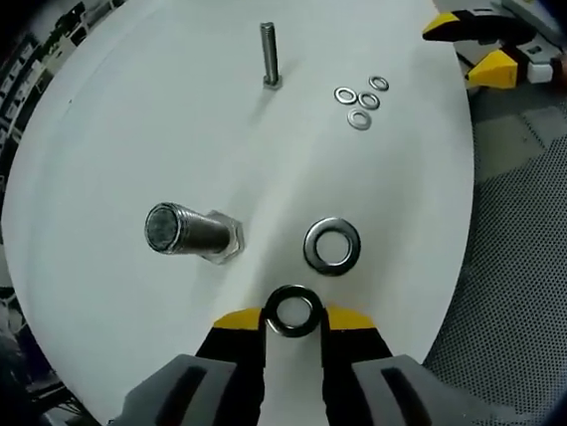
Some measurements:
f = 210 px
How far are the point at (411, 193) and the point at (311, 40) from each other? Answer in cm. Format: JSON -> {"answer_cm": 18.1}
what's the real distance the point at (433, 253) to the point at (167, 150)
Answer in cm. Format: JSON -> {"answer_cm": 22.0}
What's the depth of the point at (167, 150) in this frame? Answer in cm. Format: JSON -> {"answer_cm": 14.7}
How far is it from the point at (239, 169) over to the point at (289, 312)? Answer in cm. Format: JSON -> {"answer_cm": 10.0}
Work out which of the point at (408, 71) and the point at (289, 312) is closer to the camera. Format: JSON -> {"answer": "point at (289, 312)"}
How far back from the lens is the point at (411, 193)? Answer in cm. Format: JSON -> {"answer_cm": 13.3}
the camera and the point at (311, 40) more than 7 cm apart? Format: JSON -> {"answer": true}
Checking: how far is the point at (239, 169) from my camera right now? Answer in cm. Format: JSON -> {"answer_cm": 14.0}
